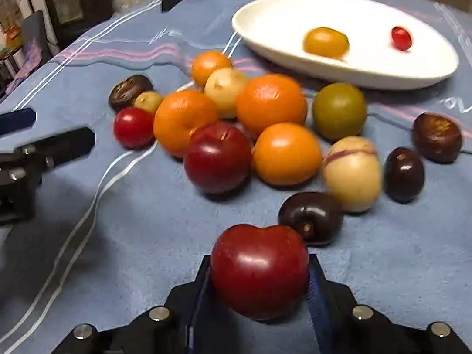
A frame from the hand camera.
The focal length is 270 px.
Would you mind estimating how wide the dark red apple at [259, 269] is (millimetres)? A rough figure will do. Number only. 38
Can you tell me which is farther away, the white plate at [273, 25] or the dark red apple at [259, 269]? white plate
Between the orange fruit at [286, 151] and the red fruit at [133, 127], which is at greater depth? red fruit
